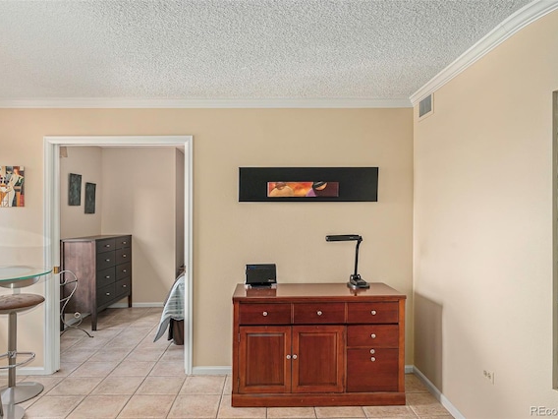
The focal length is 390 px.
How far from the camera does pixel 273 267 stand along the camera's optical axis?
3.46 m

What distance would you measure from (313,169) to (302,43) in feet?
4.53

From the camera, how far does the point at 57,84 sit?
10.4 feet

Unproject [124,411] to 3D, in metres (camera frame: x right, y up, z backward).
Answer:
(-1.16, -1.52, -2.93)

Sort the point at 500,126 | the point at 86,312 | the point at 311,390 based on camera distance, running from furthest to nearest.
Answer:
the point at 86,312, the point at 311,390, the point at 500,126

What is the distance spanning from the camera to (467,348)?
2.68 meters

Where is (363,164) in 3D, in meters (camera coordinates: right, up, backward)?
(0.80, 0.42, -3.65)

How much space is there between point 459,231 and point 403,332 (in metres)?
0.89

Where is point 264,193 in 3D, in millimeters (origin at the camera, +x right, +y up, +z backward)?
(-132, 150, -3607)

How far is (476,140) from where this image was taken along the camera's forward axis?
256cm

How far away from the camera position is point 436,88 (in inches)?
123

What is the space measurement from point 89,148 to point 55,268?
104 inches

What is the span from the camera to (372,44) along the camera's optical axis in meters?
2.42

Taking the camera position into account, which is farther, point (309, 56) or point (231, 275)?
point (231, 275)

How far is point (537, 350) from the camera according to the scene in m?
2.01

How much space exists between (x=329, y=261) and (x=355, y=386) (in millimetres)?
1094

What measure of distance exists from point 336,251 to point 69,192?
3.75 metres

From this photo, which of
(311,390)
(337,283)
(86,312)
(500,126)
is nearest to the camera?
(500,126)

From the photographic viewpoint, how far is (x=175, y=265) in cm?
623

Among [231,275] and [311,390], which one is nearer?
[311,390]

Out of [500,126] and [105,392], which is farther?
[105,392]

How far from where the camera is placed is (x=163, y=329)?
4.12 meters

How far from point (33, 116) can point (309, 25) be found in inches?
112
